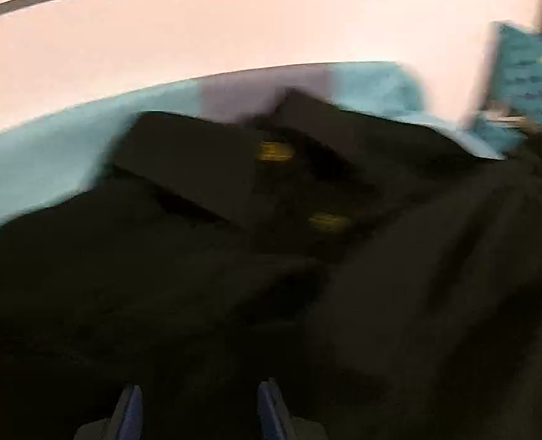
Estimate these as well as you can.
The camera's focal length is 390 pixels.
- what depth is the surface at (249,224) at
Options: 20 cm | 13 cm
- 20 cm
- what depth is the surface at (362,127) at
Options: 28 cm | 42 cm
- 28 cm
- what depth is the surface at (440,45) at
Options: 105 cm | 210 cm | 53 cm
- 53 cm
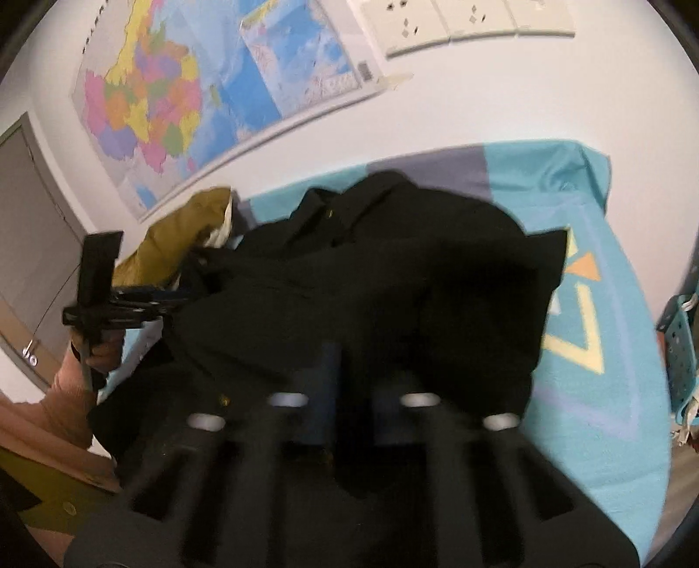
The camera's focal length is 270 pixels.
- what depth is the surface at (229,225) at
Options: 196 cm | 94 cm | 409 cm | 45 cm
- 45 cm
- what depth is the surface at (204,74) at
Options: 30 cm | 62 cm
- 30 cm
- what depth is the surface at (277,269) at
Options: 6 cm | 23 cm | 12 cm
- 23 cm
